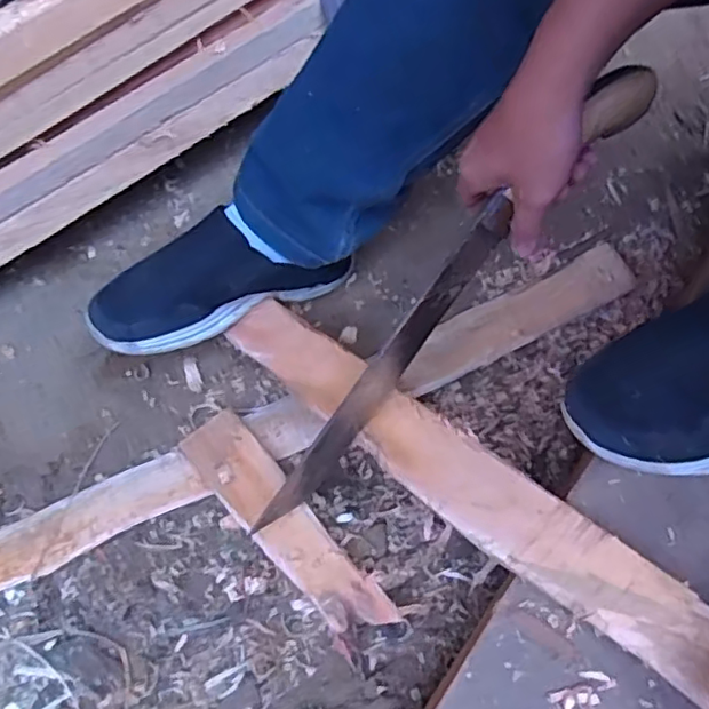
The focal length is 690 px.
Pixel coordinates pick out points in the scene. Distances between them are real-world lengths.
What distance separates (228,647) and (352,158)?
1.473ft

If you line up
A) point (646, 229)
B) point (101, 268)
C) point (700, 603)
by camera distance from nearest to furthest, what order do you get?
point (700, 603)
point (101, 268)
point (646, 229)

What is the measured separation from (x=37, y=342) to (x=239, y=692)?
0.374 m

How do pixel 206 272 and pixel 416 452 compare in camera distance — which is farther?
pixel 206 272

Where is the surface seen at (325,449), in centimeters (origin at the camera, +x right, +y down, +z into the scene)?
(-2.3, 7.5, 54.0)

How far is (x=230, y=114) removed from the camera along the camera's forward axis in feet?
2.066

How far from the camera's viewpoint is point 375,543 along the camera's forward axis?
0.650 m

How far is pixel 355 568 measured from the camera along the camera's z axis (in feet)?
2.015

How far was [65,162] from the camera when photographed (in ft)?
1.887

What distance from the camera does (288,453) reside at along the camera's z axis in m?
0.685

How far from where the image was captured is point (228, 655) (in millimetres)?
629

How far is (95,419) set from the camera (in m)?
0.677

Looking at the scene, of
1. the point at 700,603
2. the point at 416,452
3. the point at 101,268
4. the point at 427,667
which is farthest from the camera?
the point at 101,268

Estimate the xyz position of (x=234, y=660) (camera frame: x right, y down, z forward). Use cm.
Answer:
(-10.9, 27.9, 62.6)

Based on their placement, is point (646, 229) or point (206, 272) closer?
point (206, 272)

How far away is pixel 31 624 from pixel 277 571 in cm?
22.8

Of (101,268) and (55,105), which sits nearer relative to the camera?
(55,105)

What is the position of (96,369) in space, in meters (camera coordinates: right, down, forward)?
(-0.251, 0.015, 0.669)

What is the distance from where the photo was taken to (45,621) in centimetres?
64.7

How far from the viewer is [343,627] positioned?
1.947 ft

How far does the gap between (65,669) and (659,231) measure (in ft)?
2.466

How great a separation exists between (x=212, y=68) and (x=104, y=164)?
0.408 ft

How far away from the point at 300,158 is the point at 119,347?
0.231m
